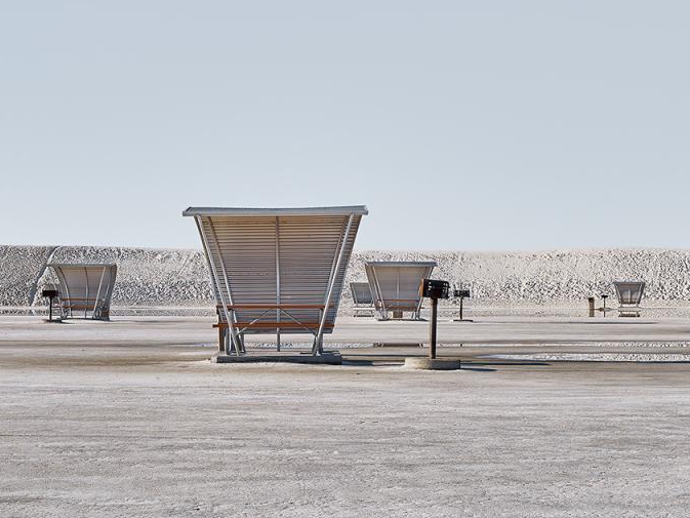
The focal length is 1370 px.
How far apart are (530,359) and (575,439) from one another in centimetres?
1123

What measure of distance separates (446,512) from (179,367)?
12.9 m

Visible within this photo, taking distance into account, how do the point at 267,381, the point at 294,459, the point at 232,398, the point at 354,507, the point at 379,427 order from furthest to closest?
the point at 267,381
the point at 232,398
the point at 379,427
the point at 294,459
the point at 354,507

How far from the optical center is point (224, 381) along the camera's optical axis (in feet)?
55.9

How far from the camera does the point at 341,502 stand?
25.1ft

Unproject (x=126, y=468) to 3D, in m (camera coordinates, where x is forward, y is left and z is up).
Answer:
(9.06, 1.40, -1.34)

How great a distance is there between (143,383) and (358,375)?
2.92m

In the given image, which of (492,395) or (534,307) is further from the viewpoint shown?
(534,307)

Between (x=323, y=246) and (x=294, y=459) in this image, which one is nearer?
(x=294, y=459)

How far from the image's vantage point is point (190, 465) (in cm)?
921

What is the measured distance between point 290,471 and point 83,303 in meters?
41.4

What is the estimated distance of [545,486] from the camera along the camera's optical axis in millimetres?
8150

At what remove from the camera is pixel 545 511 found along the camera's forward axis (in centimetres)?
730

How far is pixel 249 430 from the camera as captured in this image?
36.8 ft

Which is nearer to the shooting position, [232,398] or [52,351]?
[232,398]

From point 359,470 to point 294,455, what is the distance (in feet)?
2.85

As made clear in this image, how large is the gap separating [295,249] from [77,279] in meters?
29.5

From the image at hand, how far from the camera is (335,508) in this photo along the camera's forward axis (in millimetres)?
7442

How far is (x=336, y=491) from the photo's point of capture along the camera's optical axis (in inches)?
315

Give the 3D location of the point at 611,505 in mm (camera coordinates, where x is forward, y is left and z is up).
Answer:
(7477, -1457, -1346)

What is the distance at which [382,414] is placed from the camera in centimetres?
1242

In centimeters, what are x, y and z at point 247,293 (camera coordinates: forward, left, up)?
(2202, 153, -55)

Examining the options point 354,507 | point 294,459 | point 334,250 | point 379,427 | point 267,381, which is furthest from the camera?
point 334,250
